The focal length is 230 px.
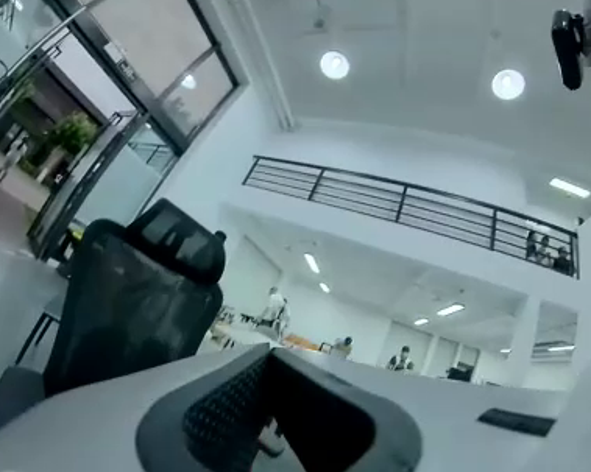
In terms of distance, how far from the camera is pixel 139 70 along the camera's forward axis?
8.533 ft

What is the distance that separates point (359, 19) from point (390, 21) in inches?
21.05

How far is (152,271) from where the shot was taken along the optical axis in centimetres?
64.7

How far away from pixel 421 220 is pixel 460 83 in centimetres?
263.5

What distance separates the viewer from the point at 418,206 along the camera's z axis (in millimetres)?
3676

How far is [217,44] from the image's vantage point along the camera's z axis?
3.48 m

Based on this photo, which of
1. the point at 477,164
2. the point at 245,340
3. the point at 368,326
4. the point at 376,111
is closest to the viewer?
the point at 245,340

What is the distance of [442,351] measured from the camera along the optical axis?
6.31 metres

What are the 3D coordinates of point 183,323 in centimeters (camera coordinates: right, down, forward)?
(-37.5, 30.0, 72.5)

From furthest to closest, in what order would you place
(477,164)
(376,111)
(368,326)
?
(368,326) > (376,111) > (477,164)

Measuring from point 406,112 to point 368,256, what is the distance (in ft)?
9.92

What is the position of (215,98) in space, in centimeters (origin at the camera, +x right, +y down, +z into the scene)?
(-153.6, -270.5, 406.3)

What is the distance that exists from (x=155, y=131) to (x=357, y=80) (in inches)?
153.89

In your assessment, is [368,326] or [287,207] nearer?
[287,207]

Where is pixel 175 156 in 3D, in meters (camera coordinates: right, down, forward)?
(-2.089, -1.392, 3.692)

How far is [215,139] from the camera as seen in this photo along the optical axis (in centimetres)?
390.8

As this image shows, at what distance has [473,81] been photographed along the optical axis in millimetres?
3175

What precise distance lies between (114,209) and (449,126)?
619.8 cm

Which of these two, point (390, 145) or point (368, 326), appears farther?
point (368, 326)

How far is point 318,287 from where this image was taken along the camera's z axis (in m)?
7.19

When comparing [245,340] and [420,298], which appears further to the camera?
[420,298]

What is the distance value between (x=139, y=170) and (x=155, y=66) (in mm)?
1687

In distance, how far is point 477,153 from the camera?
3.85 metres
